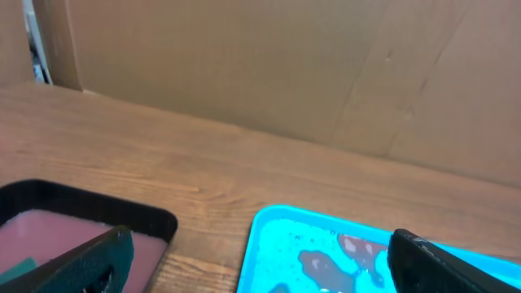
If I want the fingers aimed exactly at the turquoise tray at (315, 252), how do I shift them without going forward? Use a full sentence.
You point straight at the turquoise tray after moving 6.9 cm right and 19.5 cm down.
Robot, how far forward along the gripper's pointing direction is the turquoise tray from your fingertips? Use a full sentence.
The gripper's remaining advance to be level with the turquoise tray is 17.1 cm.
